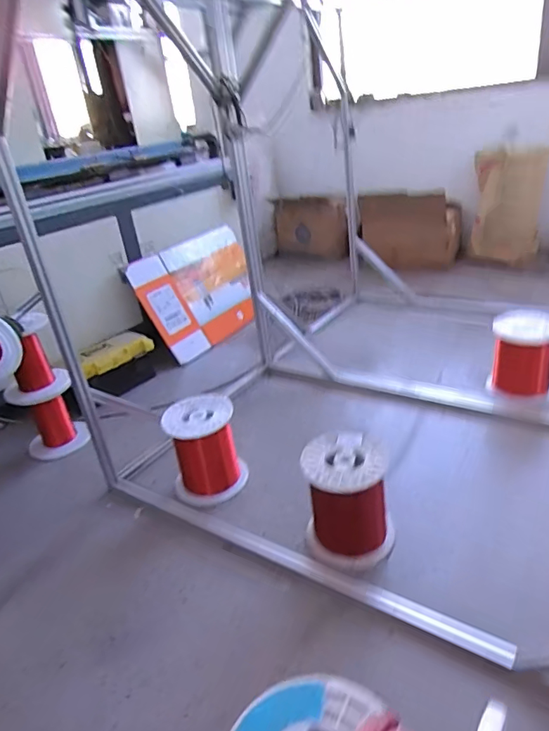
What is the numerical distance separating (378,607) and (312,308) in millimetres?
1677

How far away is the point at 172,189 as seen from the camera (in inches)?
88.27

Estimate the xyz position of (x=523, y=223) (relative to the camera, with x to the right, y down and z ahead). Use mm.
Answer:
(1255, -716, 2521)

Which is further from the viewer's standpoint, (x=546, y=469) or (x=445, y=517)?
(x=546, y=469)

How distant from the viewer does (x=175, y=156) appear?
2.352 metres

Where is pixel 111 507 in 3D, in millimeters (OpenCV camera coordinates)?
(-446, 389, 1375)

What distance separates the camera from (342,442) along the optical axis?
1174 millimetres

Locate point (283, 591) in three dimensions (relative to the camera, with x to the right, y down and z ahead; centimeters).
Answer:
(2.0, 49.0, 108.6)

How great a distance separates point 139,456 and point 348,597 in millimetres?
785

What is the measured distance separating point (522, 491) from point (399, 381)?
0.567m

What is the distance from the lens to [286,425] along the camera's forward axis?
1857 mm

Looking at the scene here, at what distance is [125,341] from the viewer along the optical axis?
6.344ft

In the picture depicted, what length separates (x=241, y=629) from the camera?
1016mm

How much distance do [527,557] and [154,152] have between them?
213.3 cm

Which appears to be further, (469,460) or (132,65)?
(132,65)

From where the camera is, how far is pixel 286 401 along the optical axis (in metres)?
1.917

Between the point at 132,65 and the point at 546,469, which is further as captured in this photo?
the point at 132,65

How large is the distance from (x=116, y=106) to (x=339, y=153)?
1023mm

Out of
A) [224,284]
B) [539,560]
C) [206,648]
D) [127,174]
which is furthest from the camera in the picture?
[224,284]

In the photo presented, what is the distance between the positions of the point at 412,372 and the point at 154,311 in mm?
1069

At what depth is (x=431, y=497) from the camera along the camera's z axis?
4.458ft

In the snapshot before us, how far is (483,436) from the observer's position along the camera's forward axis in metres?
1.559

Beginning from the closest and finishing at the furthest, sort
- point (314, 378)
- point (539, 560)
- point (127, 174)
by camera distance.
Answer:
point (539, 560) < point (314, 378) < point (127, 174)
